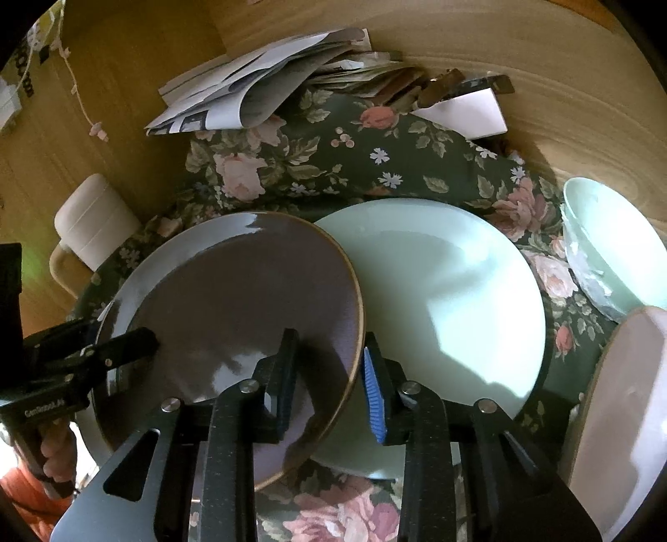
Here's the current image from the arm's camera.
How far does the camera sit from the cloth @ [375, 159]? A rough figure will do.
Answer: Approximately 15 cm
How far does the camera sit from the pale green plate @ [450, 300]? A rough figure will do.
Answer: Approximately 15 cm
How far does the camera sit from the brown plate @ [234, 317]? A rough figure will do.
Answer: Approximately 15 cm
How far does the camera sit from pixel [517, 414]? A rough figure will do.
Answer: Approximately 9 cm
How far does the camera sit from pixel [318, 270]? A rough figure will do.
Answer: Approximately 15 cm
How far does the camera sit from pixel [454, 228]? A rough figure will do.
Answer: Approximately 17 cm
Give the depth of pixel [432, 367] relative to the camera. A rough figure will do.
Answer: Approximately 13 cm
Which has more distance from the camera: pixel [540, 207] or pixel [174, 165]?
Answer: Pixel [174, 165]
